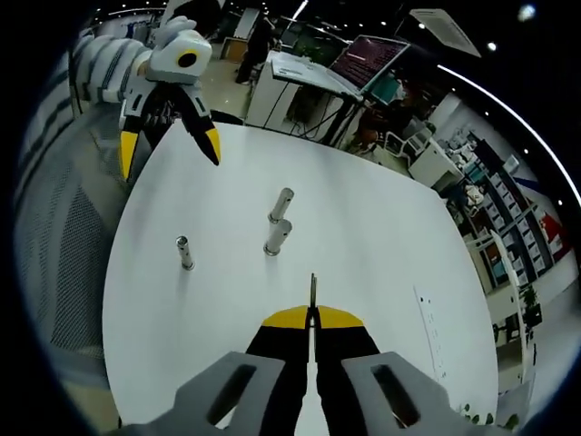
Operator: I want to know how far the spot at pixel (372,326) is from the camera.
Robot: about 27.5 centimeters
Operator: Between the spot at pixel (148,184) and the spot at pixel (419,318), what's the distance?
Robot: about 59.5 centimeters
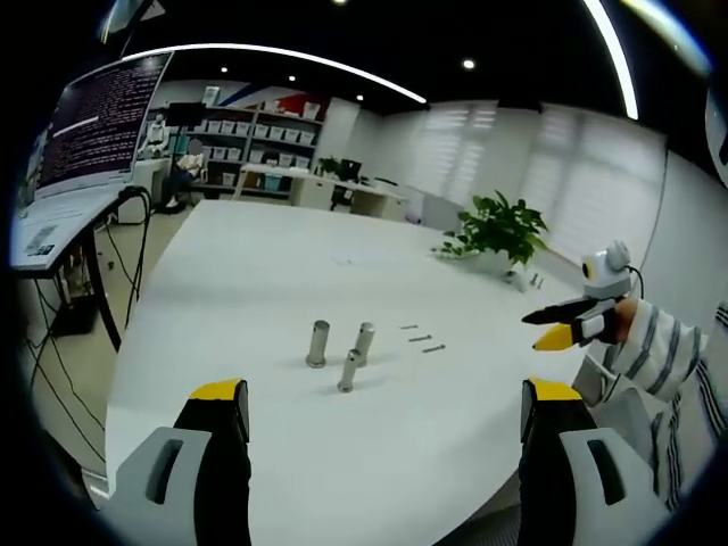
Operator: I want to know how far the spot at pixel (341,198) is from the camera.
Robot: about 413.1 centimeters
Operator: Between the spot at pixel (463,389) and the spot at pixel (327,191), what's the distance?
Robot: about 297.3 centimeters
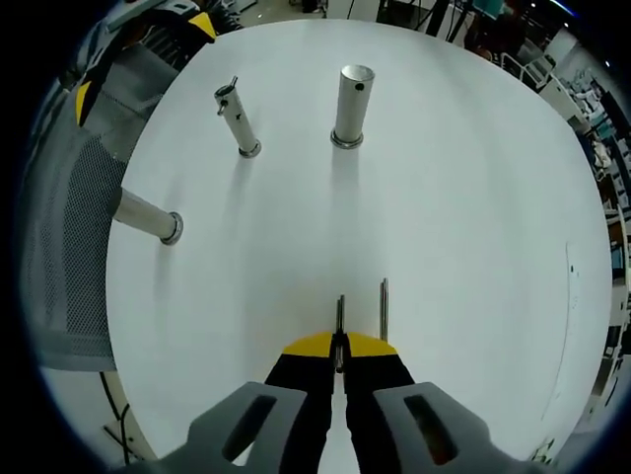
Operator: I want to know how far the spot at pixel (443,215) is from the camera.
Robot: about 14.2 centimeters
Operator: Between the spot at pixel (425,175) and the spot at pixel (443,215), what's the distance?
Robot: about 3.5 centimeters
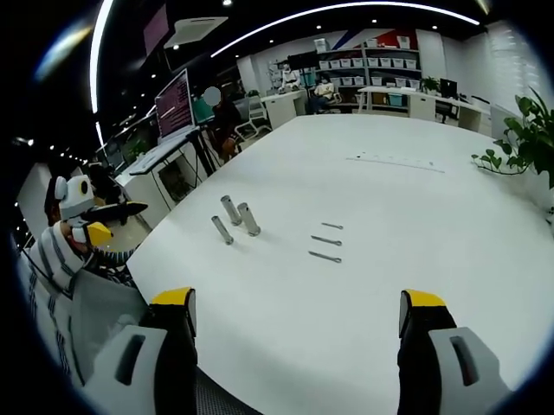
Operator: I want to know how far the spot at pixel (396,231) is from the camera.
Robot: about 26.8 centimeters
Operator: Between the spot at pixel (145,235) and the spot at pixel (363,243), what's the distance?
Robot: about 256.6 centimeters
